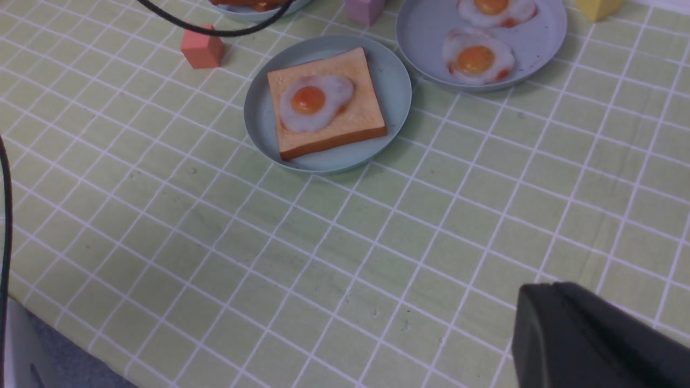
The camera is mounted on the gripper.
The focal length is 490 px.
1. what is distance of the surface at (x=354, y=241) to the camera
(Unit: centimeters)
About 47.1 cm
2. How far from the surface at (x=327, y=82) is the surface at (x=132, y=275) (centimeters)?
About 28.4 cm
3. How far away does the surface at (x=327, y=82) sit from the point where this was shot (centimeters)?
About 53.7 cm
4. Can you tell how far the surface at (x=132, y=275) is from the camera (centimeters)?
About 48.9 cm
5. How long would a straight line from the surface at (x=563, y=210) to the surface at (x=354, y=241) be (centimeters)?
About 19.6 cm
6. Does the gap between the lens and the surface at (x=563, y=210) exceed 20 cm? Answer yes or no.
Yes
